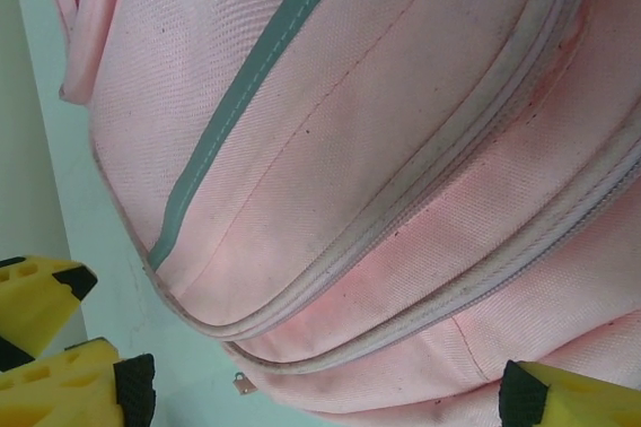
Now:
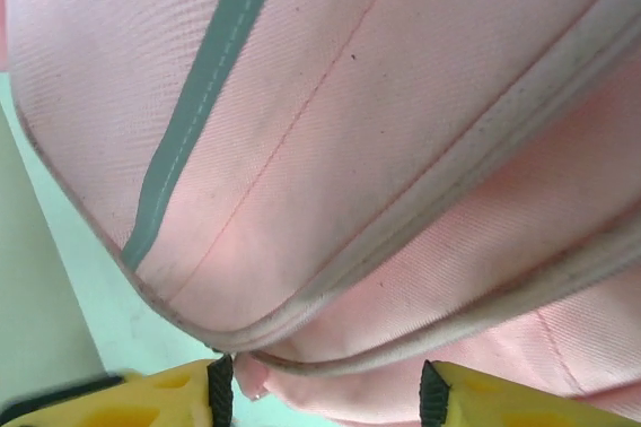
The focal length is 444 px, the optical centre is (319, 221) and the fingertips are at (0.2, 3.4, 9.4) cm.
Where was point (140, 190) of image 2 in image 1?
[165, 206]
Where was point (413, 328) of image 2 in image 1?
[363, 331]
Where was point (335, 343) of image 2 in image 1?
[306, 345]
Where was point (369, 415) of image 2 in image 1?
[335, 406]
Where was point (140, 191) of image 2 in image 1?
[165, 207]
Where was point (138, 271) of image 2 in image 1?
[158, 271]
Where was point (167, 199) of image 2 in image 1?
[183, 215]
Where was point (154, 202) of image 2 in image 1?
[174, 216]
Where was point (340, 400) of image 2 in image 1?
[311, 394]
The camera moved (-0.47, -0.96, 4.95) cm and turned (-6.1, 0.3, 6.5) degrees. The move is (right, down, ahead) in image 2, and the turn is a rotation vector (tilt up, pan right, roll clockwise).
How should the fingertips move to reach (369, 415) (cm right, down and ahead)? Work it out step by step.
Match in image 1: (335, 406)
Lens distortion: small
Corrected for the turn = (335, 406) rotated by (6.1, -0.3, -6.5) degrees = (350, 350)
Disparity in y = 350 - 415 = -65 px
Pixels from centre = 350 - 221 = 129 px
Depth = (focal length · move down - pixels from centre · move ahead) / disparity = (444 · (-0.96) - 129 · 4.95) / (-65) = (-426.24 - 638.55) / (-65) = -1064.79 / (-65) = 16.4 cm
Right of the camera = (x - centre x) · depth / focal length = (369 - 319) · 16.4 / 444 = 1.8 cm
Down from the camera = (y - centre y) · depth / focal length = (415 - 221) · 16.4 / 444 = 7.2 cm
From the fingertips = (right, down, depth) - fingertips = (1.8, 7.2, 16.4) - (0.2, 3.4, 9.4) = (1.6, 3.8, 7.0) cm
Would closing now pinch that exact spot? no
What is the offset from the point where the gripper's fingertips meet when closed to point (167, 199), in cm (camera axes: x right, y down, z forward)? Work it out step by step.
Match in image 1: (183, 215)
Lens distortion: small
Corrected for the turn = (183, 215) rotated by (6.1, -0.3, -6.5) degrees = (177, 183)
Disparity in y = 183 - 199 = -16 px
Pixels from centre = 183 - 221 = -38 px
Depth = (focal length · move down - pixels from centre · move ahead) / disparity = (444 · (-0.96) - (-38) · 4.95) / (-16) = (-426.24 - (-188.1)) / (-16) = -238.14 / (-16) = 14.9 cm
Right of the camera = (x - centre x) · depth / focal length = (167 - 319) · 14.9 / 444 = -5.1 cm
Down from the camera = (y - centre y) · depth / focal length = (199 - 221) · 14.9 / 444 = -0.7 cm
From the fingertips = (right, down, depth) - fingertips = (-5.1, -0.7, 14.9) - (0.2, 3.4, 9.4) = (-5.3, -4.1, 5.5) cm
Would closing now pinch that exact spot? no
